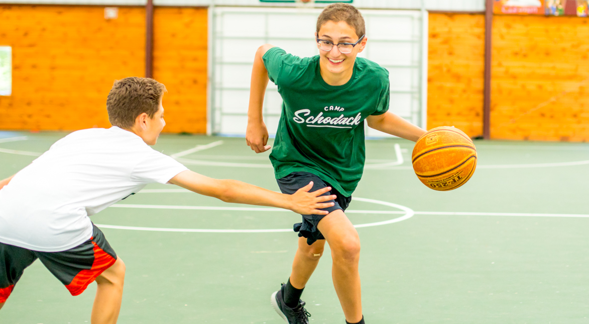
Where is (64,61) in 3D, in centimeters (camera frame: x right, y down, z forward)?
(-583, -254, 1746)

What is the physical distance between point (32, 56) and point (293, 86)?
52.4 feet

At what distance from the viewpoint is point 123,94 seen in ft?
8.30

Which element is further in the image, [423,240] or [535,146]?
[535,146]

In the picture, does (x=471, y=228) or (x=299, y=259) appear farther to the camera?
(x=471, y=228)

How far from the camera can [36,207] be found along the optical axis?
7.65 feet

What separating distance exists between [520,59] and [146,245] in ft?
46.3

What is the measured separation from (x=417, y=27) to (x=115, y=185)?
609 inches

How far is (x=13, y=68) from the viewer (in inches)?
687

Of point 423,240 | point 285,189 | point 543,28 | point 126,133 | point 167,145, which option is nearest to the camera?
point 126,133

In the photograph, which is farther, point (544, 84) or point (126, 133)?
point (544, 84)

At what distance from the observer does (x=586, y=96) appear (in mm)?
16996

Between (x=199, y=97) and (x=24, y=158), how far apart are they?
718 cm

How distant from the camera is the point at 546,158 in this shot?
12.4 m

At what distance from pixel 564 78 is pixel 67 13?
12.4 metres

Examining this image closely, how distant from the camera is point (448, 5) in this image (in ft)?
55.9

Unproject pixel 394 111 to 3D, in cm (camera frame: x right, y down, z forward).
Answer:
(249, -125, 1717)

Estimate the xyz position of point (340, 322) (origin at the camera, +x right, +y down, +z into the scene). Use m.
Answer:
(0.23, 0.79, 3.41)

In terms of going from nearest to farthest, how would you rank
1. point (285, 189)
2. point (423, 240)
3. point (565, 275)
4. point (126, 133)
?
point (126, 133)
point (285, 189)
point (565, 275)
point (423, 240)

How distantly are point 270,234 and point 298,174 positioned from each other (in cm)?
231

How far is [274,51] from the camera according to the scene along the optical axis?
335 centimetres

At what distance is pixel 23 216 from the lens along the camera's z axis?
7.62ft

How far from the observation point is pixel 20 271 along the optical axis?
8.00 ft
